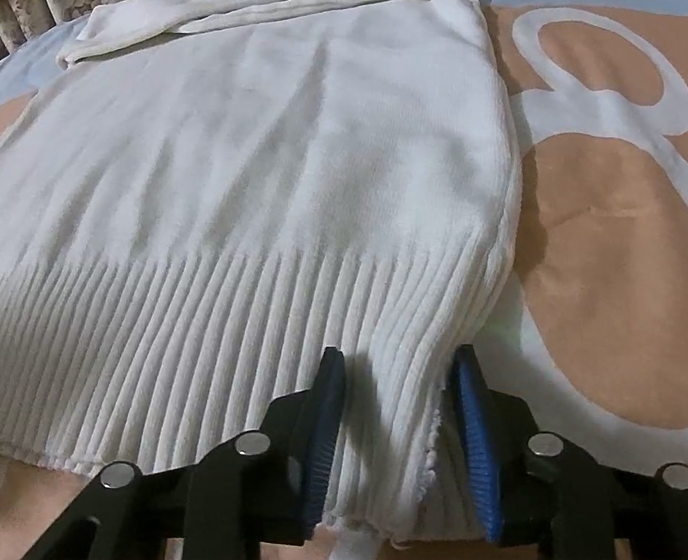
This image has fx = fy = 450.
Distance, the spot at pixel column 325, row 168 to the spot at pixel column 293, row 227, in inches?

1.2in

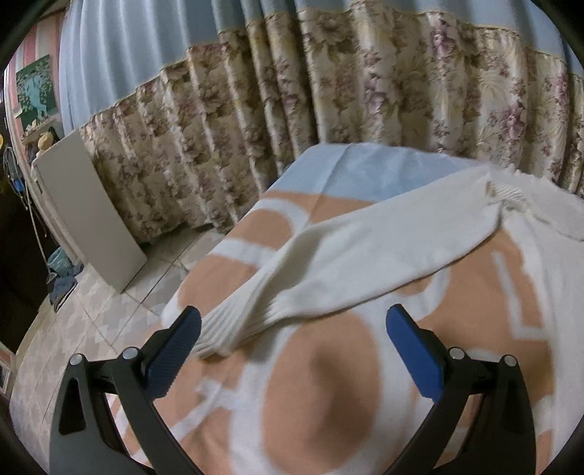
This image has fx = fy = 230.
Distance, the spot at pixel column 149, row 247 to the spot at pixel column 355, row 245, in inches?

58.7in

